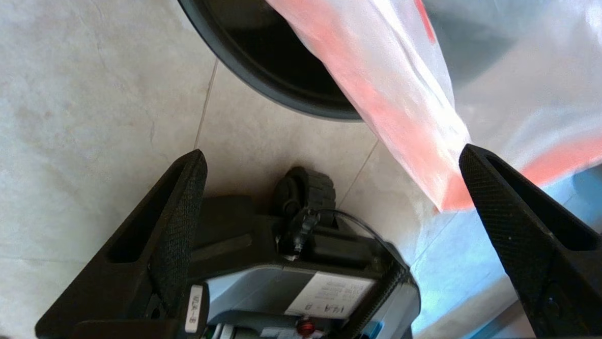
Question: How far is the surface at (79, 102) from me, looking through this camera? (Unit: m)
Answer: 0.443 m

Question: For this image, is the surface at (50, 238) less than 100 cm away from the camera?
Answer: yes

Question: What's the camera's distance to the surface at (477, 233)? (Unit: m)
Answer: 0.881 m

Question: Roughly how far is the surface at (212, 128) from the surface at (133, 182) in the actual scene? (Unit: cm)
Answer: 15.7 cm

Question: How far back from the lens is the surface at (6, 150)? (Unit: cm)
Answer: 45.9 cm

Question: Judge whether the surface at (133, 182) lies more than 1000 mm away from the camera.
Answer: no

